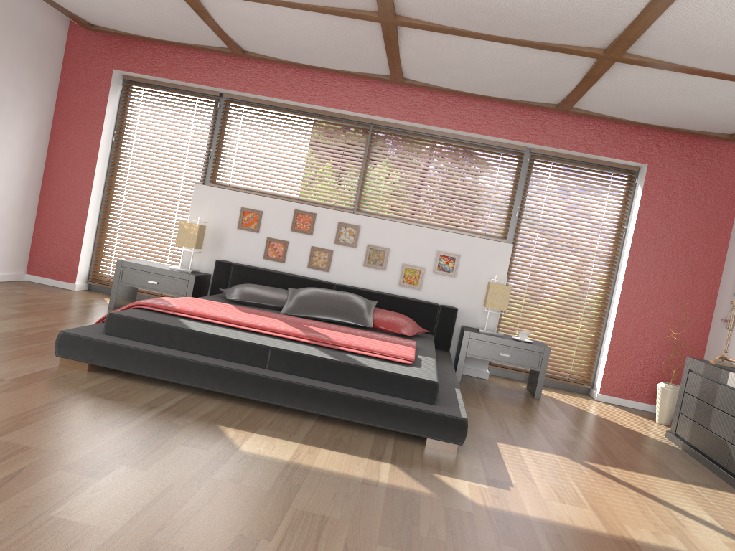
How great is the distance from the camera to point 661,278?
552cm

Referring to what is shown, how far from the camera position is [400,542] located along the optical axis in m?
2.08

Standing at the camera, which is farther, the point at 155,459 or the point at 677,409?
the point at 677,409

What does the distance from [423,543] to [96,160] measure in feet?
16.7

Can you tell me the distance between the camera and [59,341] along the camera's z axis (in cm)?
334

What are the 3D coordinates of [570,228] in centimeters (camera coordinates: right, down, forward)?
(186, -43, 581)

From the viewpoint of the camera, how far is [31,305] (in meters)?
4.88

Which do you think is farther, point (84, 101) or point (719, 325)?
point (84, 101)

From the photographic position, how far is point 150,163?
242 inches

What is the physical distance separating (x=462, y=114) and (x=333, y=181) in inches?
51.9

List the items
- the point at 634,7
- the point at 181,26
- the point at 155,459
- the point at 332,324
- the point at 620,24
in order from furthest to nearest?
1. the point at 181,26
2. the point at 332,324
3. the point at 620,24
4. the point at 634,7
5. the point at 155,459

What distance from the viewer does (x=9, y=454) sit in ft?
7.13

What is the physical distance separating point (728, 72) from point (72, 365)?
161 inches

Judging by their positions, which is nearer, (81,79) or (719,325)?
(719,325)

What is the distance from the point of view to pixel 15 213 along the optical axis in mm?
5719

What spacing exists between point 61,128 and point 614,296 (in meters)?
5.33

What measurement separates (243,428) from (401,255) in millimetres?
2961

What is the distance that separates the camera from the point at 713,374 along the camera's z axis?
13.5 feet

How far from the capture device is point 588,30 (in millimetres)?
3559

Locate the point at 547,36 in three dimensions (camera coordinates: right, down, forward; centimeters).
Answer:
(107, -141, 377)

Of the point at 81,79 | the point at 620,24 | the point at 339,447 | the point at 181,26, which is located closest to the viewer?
the point at 339,447

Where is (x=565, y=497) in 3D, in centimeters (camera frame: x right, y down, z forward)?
(89, 99, 285)

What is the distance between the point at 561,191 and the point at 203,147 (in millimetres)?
3381
